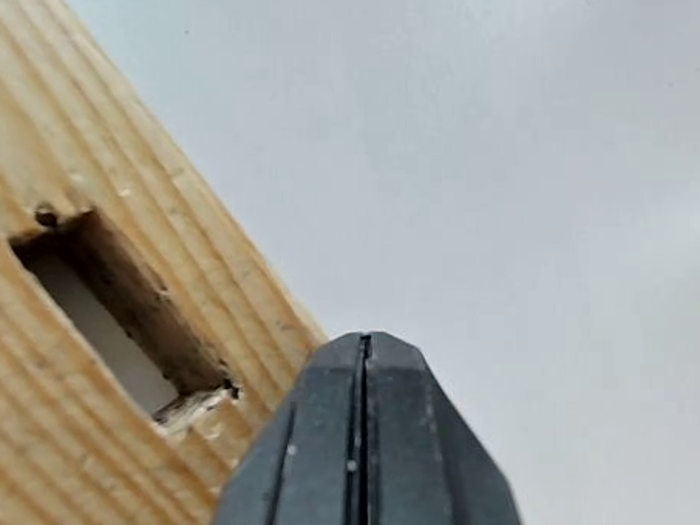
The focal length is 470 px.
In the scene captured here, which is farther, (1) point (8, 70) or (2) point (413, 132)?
(2) point (413, 132)

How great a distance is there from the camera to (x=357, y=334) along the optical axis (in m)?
0.097

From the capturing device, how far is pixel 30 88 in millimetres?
84

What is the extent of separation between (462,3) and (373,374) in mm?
128

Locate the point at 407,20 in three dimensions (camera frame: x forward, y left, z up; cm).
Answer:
(14.2, -1.7, 6.8)

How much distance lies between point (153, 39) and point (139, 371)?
0.068m

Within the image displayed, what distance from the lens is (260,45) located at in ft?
0.382

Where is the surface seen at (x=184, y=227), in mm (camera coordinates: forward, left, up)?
(90, 30, 6)

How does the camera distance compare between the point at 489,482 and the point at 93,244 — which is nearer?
the point at 489,482

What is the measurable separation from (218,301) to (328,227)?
0.110ft

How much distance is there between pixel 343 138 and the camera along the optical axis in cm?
12.1

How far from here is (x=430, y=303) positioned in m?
0.119

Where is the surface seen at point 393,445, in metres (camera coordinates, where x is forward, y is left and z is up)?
(0.062, -0.006, -0.025)

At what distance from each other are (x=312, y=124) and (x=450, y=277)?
0.051 meters

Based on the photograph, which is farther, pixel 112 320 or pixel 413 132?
pixel 413 132

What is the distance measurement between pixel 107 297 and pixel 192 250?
2.0 cm

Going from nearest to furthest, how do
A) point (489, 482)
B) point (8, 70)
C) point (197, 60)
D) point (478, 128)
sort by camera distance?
point (489, 482) → point (8, 70) → point (197, 60) → point (478, 128)

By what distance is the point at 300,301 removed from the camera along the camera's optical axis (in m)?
0.098

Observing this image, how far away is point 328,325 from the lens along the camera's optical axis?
106 mm

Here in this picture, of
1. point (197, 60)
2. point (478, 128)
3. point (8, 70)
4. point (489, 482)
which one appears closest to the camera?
point (489, 482)

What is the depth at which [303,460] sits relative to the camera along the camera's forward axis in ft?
0.211

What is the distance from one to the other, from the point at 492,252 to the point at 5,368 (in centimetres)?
11.2

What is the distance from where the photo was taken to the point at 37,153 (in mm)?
82
